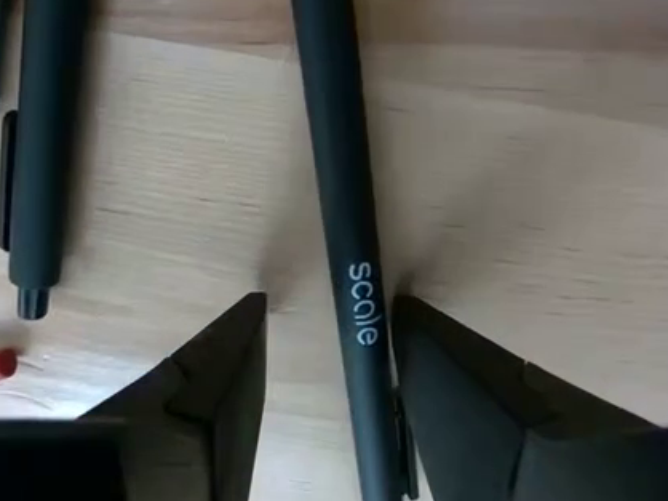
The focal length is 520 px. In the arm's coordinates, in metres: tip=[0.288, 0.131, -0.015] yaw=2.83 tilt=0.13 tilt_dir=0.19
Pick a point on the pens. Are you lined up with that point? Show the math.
Pens: pixel (336, 178)
Spot straight below the gripper: (341, 320)
Error right in the picture ≈ -0.002 m
Error up in the picture ≈ 0.032 m
Picture right, in the arm's axes = (cos(yaw), sin(yaw)) = (cos(2.83), sin(2.83)) = (-0.952, 0.307)
Picture up, in the arm's axes = (-sin(yaw), cos(yaw)) = (-0.307, -0.952)
Move = error right · picture right + error up · picture up = -0.002 · (-0.952, 0.307) + 0.032 · (-0.307, -0.952) = (-0.008, -0.031) m
New position = tip + move = (0.288, 0.131) + (-0.008, -0.031) = (0.280, 0.100) m
Distance to move = √((-0.008)² + (-0.031)²) = 0.032 m
Lined up (within 0.02 m)? 0.032 ≥ 0.02, so no
